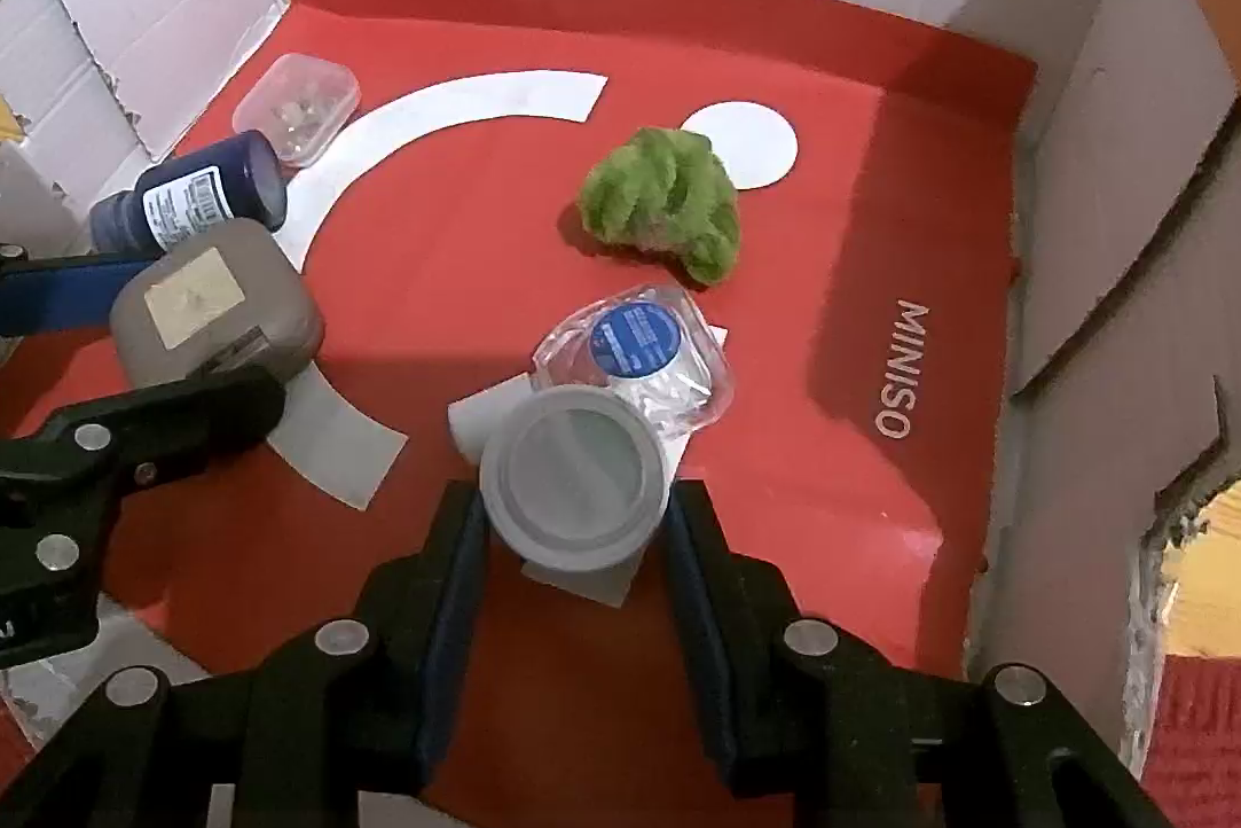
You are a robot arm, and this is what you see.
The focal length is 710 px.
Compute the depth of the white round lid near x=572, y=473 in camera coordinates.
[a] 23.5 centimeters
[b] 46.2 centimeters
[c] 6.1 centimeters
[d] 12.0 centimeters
d
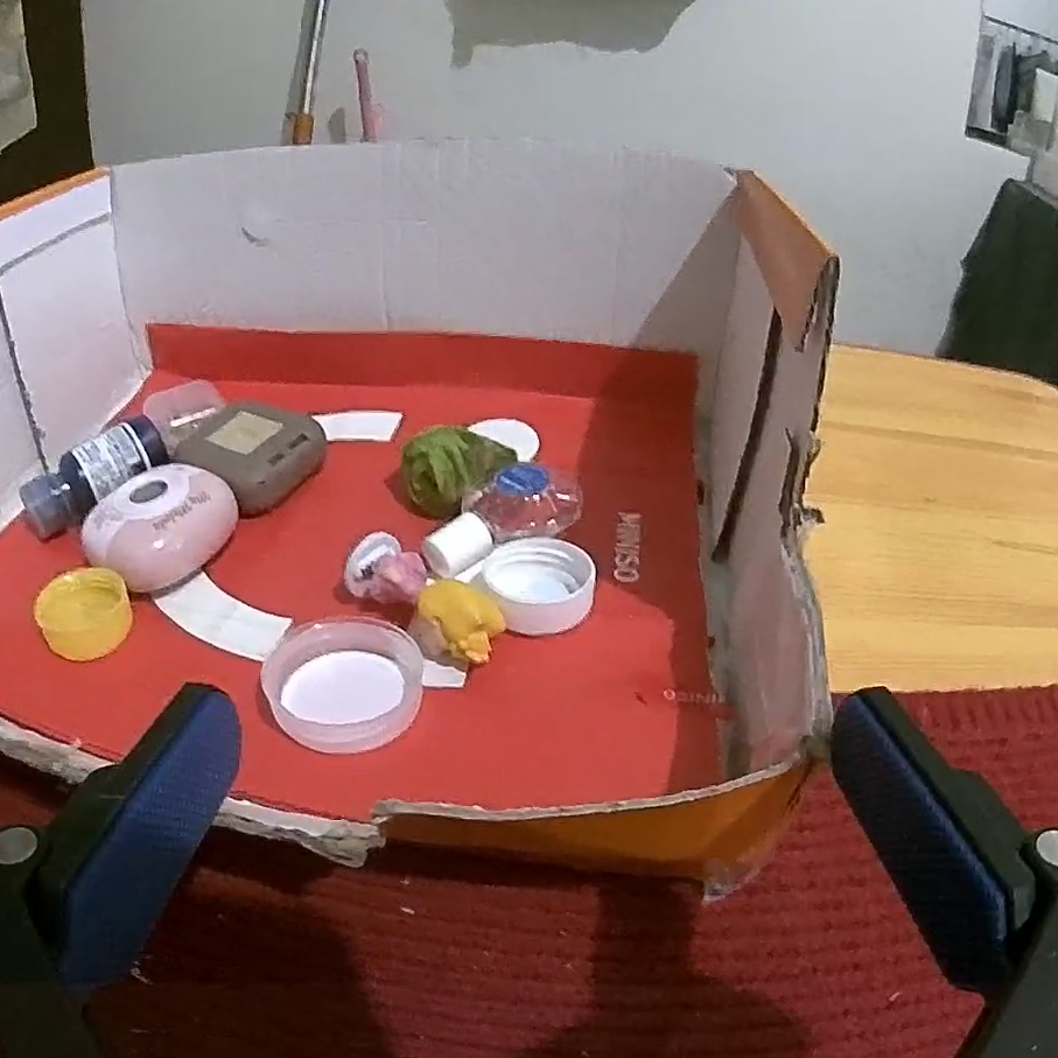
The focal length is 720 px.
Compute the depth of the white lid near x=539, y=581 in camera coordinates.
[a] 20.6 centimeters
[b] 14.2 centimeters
a
